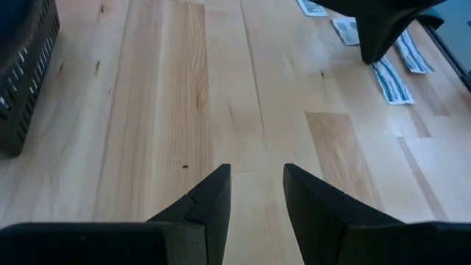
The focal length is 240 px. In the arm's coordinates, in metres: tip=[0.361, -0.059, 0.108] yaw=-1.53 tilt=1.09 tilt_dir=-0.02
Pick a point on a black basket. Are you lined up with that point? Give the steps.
Black basket: at (23, 69)
Spot straight below the gripper: (239, 231)
Error right in the image ≈ -0.143 m
Error up in the image ≈ 0.068 m
Image right, in the arm's axes = (cos(yaw), sin(yaw)) = (cos(-1.53), sin(-1.53)) = (0.041, -0.999)
Image up, in the arm's axes = (-sin(yaw), cos(yaw)) = (0.999, 0.041)
Move = error right × image right + error up × image up = -0.143 × (0.041, -0.999) + 0.068 × (0.999, 0.041) = (0.062, 0.146) m
Goal = tip + move = (0.361, -0.059) + (0.062, 0.146) = (0.423, 0.087) m
Distance to move = √(0.062² + 0.146²) = 0.159 m
Lined up (within 0.02 m)? 0.159 ≥ 0.02, so no
